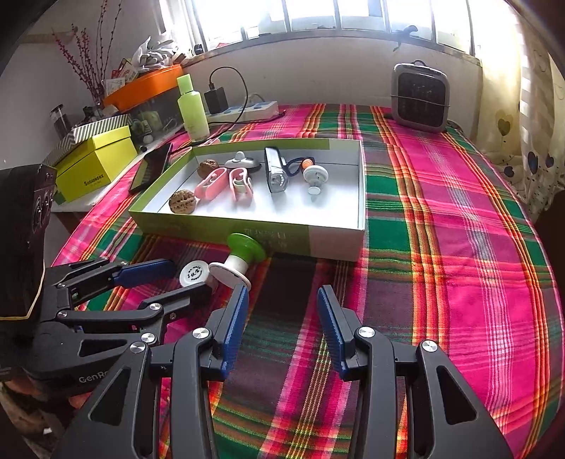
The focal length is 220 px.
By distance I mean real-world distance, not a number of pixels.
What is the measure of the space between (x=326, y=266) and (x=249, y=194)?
119mm

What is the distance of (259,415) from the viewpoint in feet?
0.317

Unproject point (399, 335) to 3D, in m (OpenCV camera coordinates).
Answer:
(0.077, 0.064, 0.115)

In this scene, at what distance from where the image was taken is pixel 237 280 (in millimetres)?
141

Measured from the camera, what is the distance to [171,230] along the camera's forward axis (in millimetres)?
200

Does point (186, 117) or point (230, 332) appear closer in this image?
point (230, 332)

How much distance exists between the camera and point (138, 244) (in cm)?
21.7

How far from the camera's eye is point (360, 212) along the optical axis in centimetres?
17.4

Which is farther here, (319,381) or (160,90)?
(160,90)

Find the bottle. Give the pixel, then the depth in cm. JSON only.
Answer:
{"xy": [194, 274], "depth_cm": 15.4}

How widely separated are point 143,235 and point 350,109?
0.483 m

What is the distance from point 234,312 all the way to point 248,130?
386mm

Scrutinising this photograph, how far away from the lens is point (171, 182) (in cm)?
26.2

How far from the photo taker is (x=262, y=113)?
42.8 cm

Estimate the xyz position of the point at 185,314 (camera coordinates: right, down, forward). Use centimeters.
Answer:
(-6.2, 5.0, 12.6)

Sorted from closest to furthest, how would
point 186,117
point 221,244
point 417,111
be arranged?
point 221,244
point 417,111
point 186,117

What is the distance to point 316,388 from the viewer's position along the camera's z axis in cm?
10.5

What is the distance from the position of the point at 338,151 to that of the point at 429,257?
0.525 ft
